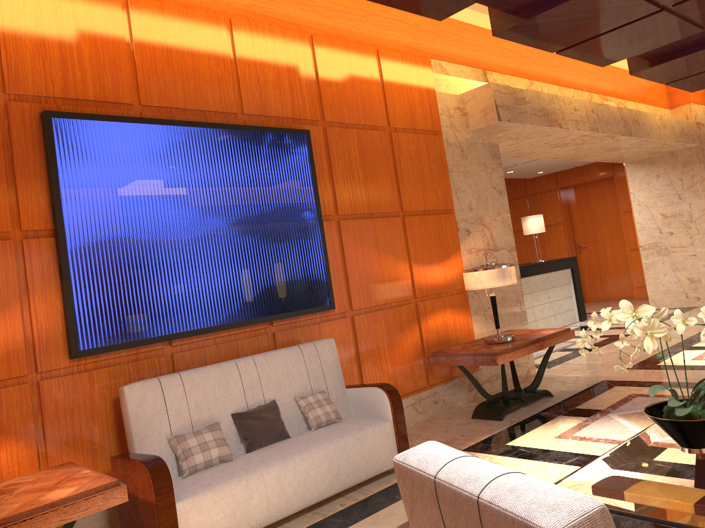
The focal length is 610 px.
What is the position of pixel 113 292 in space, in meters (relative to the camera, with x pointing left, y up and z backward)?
(1.44, -0.32, -3.68)

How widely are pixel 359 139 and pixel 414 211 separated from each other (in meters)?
0.89

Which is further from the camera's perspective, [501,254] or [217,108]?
[501,254]

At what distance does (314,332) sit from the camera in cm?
472

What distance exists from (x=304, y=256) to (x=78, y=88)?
1936 mm

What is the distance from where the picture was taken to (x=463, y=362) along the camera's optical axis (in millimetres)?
5029

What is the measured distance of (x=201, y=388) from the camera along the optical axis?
12.2ft

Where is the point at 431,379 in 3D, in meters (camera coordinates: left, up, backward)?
(-0.72, -1.27, -5.54)

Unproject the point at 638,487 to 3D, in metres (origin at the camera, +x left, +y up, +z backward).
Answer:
(-0.99, -0.86, -2.12)

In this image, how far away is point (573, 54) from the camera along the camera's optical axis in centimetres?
624

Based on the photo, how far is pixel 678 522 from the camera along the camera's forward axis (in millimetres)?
1820

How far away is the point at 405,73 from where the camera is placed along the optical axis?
5.92 metres

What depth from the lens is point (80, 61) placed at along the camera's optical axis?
3.80 m

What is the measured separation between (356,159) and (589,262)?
33.3 feet

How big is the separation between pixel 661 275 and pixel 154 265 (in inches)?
394

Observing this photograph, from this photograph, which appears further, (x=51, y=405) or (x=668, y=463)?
(x=51, y=405)

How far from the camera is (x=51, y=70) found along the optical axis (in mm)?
3672

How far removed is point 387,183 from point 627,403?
2741 millimetres

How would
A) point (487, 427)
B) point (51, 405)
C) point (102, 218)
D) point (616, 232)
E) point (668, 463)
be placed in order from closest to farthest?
point (668, 463)
point (51, 405)
point (102, 218)
point (487, 427)
point (616, 232)

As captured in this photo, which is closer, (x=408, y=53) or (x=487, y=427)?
(x=487, y=427)

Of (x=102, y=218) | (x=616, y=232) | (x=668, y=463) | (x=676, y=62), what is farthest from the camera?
(x=616, y=232)

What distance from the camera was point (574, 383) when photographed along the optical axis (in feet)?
19.8

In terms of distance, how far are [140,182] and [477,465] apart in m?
3.25
